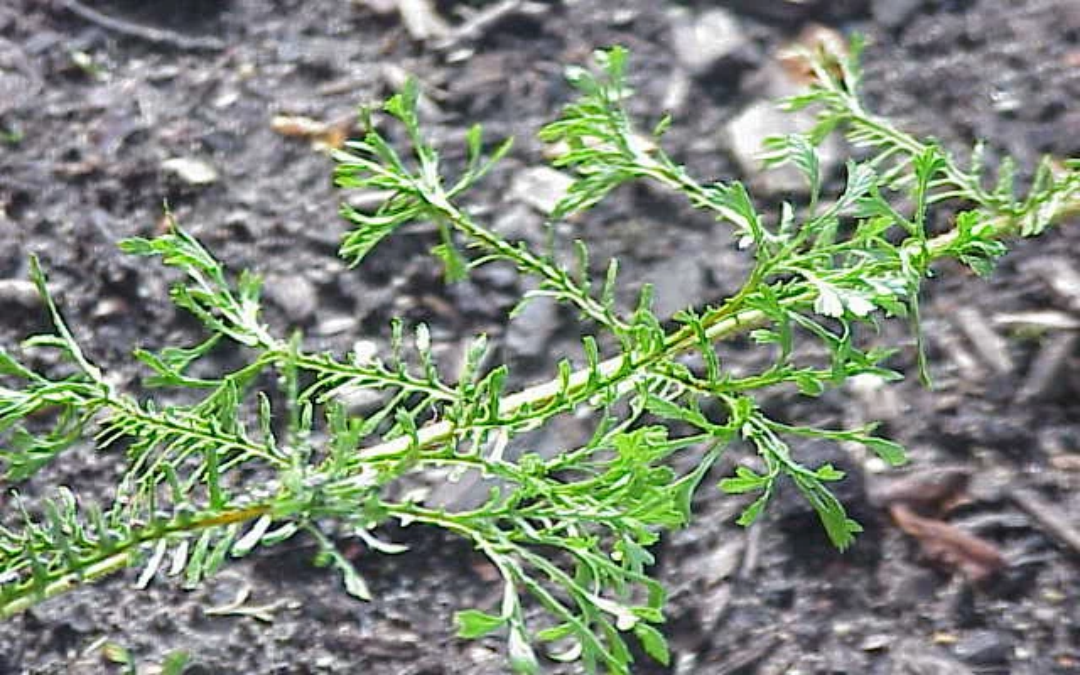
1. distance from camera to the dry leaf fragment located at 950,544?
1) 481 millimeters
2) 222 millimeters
1
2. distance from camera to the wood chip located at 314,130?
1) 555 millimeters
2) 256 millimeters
1
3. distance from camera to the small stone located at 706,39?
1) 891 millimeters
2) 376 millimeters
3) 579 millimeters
3
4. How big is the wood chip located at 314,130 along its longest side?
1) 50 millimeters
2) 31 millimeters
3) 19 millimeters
3
